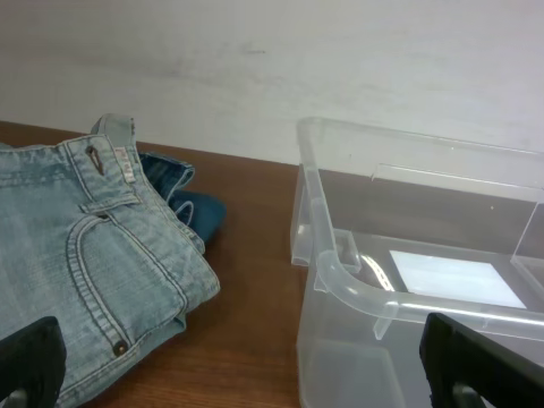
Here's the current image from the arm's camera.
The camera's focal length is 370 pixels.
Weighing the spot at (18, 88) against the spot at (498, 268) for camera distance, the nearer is the spot at (498, 268).
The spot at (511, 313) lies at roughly 17.9 centimeters from the camera.
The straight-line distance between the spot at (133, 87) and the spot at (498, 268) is 57.0 centimeters.
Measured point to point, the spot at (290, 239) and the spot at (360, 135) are 14.2 centimeters apart.
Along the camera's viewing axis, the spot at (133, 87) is 57.5 centimeters out.
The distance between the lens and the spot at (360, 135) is 40.9 centimeters.
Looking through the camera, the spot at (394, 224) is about 46.8 centimeters away.
